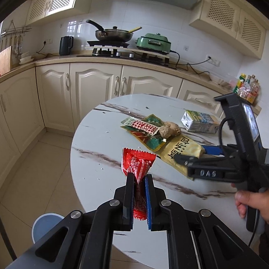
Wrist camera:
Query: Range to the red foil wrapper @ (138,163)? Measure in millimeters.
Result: 127 mm.
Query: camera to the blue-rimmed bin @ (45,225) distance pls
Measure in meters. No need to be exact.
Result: 0.50 m.
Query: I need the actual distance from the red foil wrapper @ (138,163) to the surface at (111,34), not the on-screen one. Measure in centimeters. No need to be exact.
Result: 111 cm.
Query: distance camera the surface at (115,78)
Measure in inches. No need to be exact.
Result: 36 in.
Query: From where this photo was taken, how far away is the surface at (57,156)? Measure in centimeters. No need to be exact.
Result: 111 cm.
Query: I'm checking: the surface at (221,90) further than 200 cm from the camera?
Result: No.
